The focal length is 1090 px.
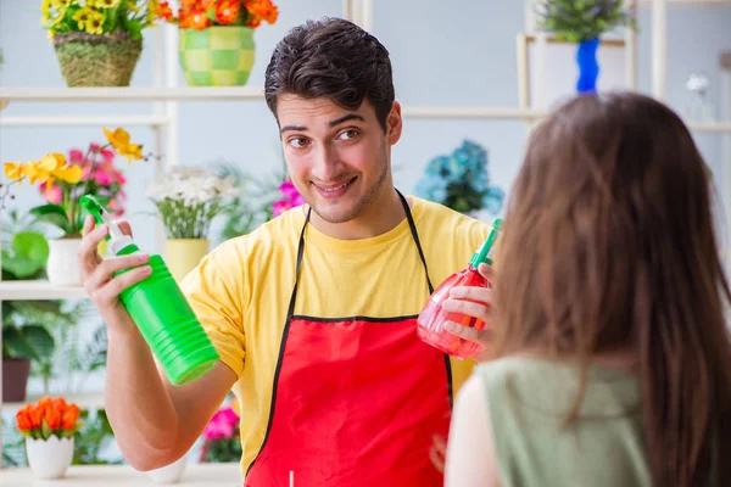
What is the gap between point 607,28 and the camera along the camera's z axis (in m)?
2.75

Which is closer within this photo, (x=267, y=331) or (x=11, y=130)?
(x=267, y=331)

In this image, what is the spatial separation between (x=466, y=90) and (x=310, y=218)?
3906 mm

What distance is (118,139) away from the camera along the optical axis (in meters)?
2.69

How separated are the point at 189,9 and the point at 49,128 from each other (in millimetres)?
3262

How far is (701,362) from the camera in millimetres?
938

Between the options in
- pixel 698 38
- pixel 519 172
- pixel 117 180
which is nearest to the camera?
pixel 519 172

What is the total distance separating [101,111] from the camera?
5516 millimetres

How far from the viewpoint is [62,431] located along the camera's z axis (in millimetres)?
2809

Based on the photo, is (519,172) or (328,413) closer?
(519,172)

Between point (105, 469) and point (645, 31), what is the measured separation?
4000 millimetres

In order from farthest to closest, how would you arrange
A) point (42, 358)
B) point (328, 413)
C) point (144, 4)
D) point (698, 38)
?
point (698, 38) → point (42, 358) → point (144, 4) → point (328, 413)

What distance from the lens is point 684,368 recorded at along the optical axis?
0.93m

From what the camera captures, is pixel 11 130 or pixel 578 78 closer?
pixel 578 78

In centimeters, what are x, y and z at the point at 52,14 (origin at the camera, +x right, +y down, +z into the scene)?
(-76, -56, 263)

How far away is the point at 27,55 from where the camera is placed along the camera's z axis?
18.3 ft

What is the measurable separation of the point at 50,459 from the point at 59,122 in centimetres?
118

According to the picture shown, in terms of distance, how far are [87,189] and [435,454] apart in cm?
147

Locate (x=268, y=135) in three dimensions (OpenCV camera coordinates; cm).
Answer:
(-50, -56, 565)

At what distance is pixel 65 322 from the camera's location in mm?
5035

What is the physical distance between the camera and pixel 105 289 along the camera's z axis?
1.34 m

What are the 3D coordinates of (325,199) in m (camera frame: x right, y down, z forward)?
(-0.06, -0.07, 1.76)

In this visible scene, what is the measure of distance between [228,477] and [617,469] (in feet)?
6.63
